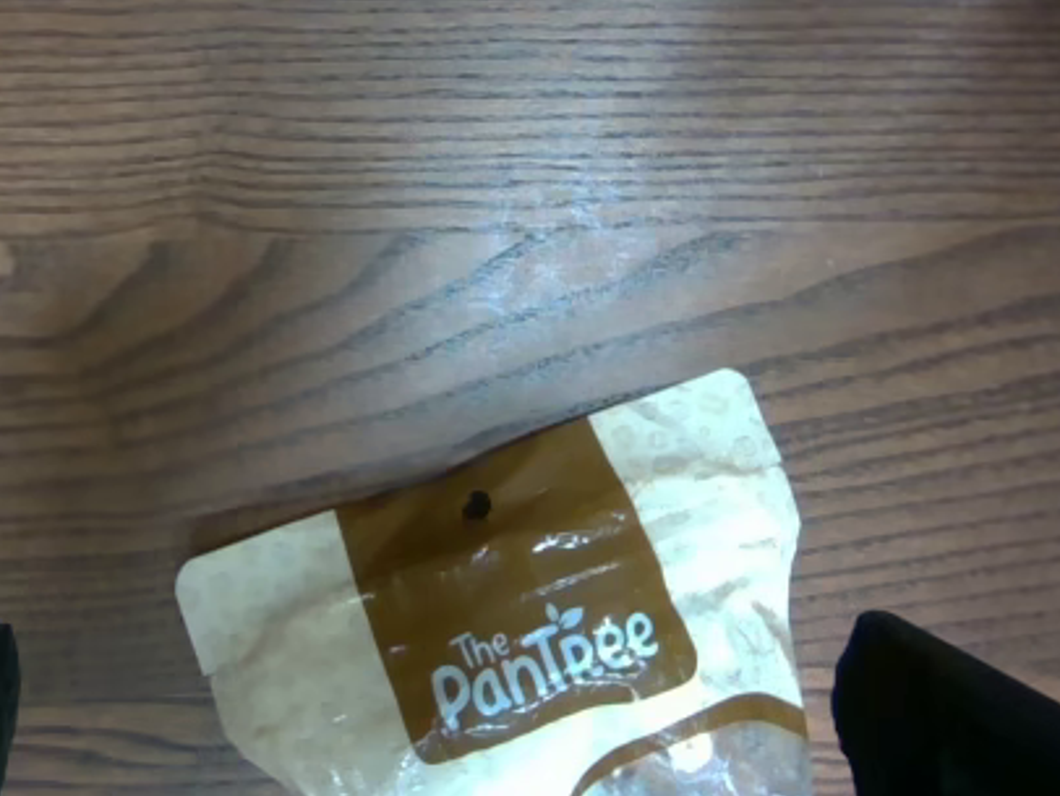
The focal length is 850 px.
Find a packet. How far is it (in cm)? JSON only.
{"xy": [494, 643], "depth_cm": 20.0}
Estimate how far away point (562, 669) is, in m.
0.197
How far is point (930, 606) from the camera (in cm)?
22.8
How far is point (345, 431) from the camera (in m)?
0.220
